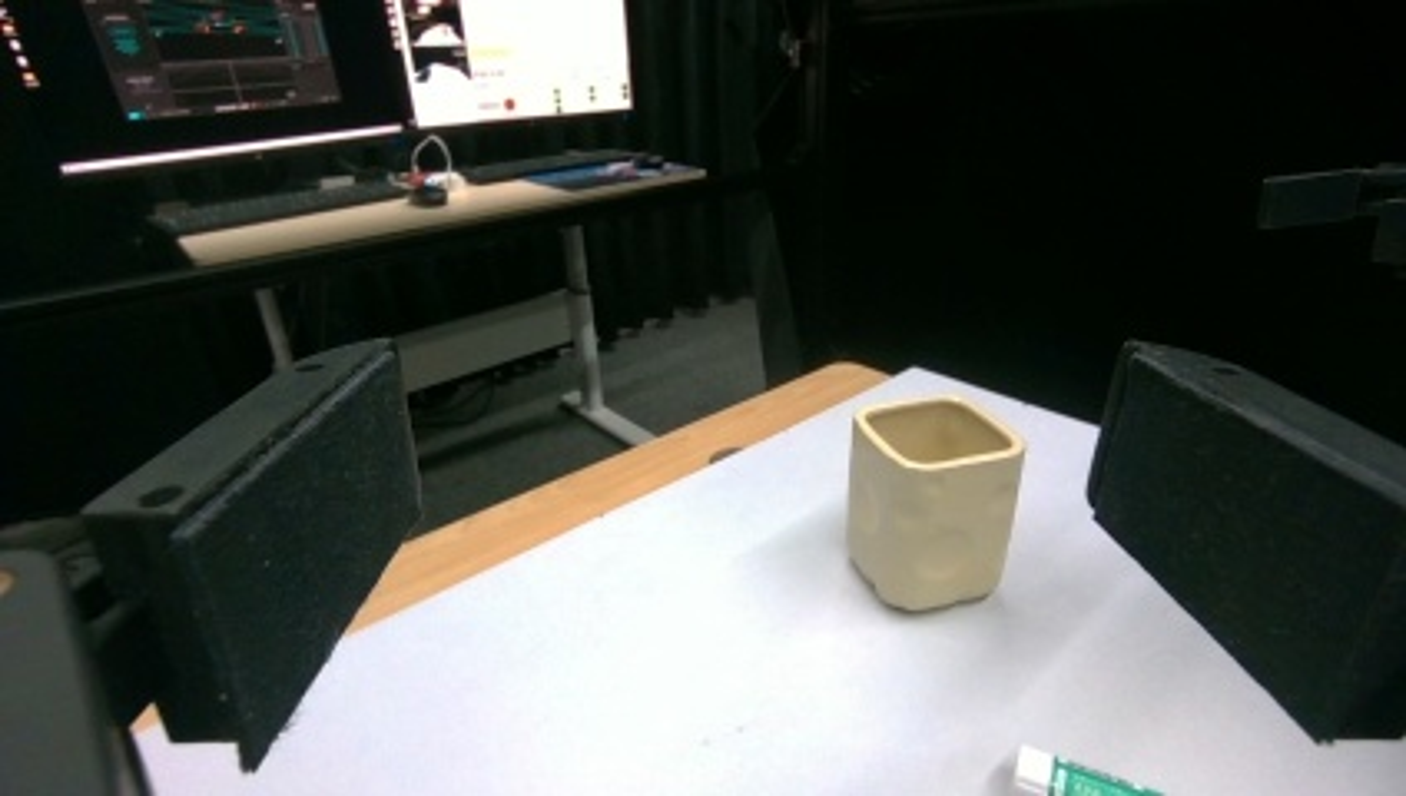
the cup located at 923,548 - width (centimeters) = 10
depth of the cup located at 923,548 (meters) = 0.41
